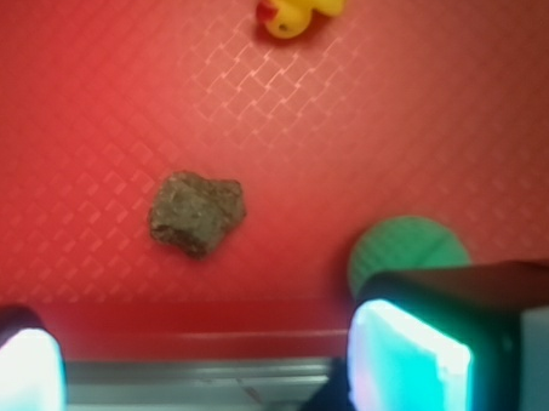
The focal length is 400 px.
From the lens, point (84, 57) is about 6in away.
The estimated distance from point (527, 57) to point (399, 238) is 4in.
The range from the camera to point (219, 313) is 6in.
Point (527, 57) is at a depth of 7in.
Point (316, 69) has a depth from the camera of 6in.
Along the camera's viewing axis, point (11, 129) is 6in out.
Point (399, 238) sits 5in from the camera.
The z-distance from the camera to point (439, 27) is 6in.
